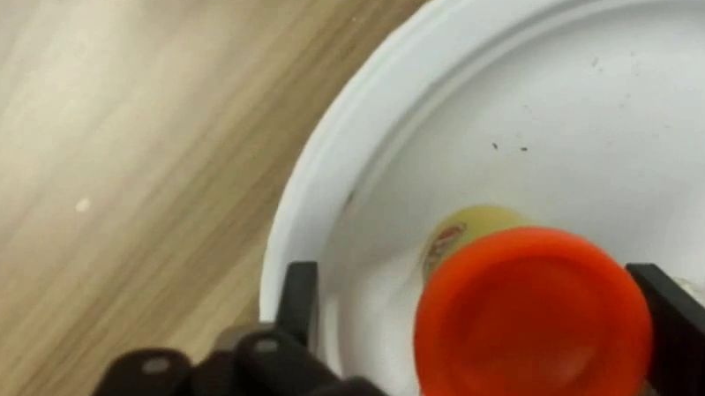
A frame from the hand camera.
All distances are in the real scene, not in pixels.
Operator: How far apart, point to point, are pixel (61, 100) and pixel (516, 279)?
Robot: About 12.7 cm
Operator: the depth at pixel (479, 211)?
Robot: About 18.2 cm
Operator: Along the viewing direction, how far away is pixel (356, 211)?
Robot: About 17.8 cm
Operator: Need depth of pixel (559, 341) from the camera.
Robot: About 13.7 cm
Operator: Which one is closer to the lens, pixel (490, 303) or pixel (295, 183), in this image?
Robot: Pixel (490, 303)
Operator: What is the depth value of pixel (61, 100)?
Robot: About 17.5 cm
